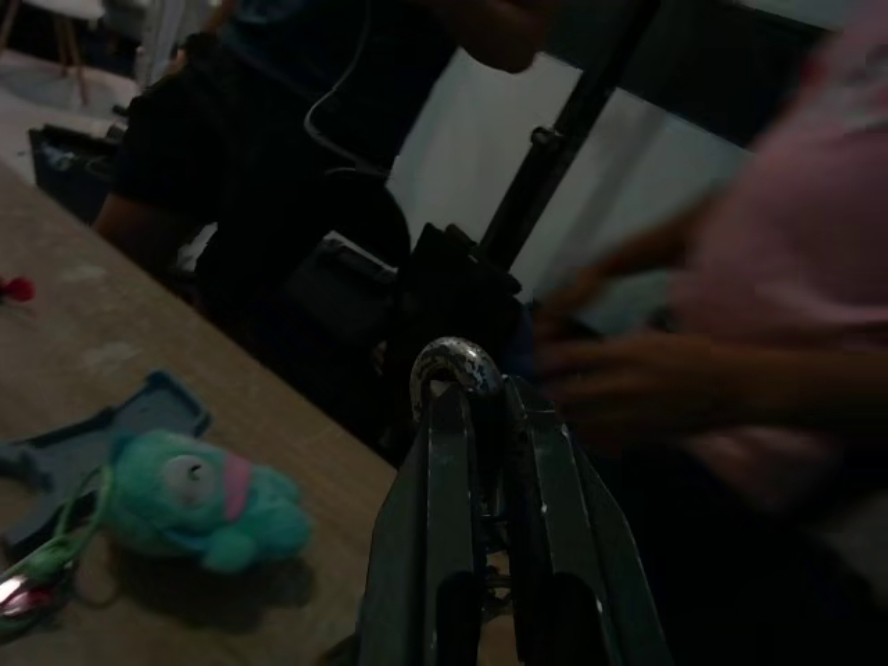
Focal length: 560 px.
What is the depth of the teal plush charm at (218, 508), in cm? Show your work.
True size ≈ 9.1 cm
Opposite edges: (113, 483), (309, 530)
Size in pixels = sqrt((309 - 113)^2 + (530 - 483)^2) = 202 px
Depth = focal length * true size / size in pixels = 560 * 9.1 / 202 = 25.2 cm
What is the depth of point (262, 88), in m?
0.836
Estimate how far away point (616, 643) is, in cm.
6.0
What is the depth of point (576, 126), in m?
1.165
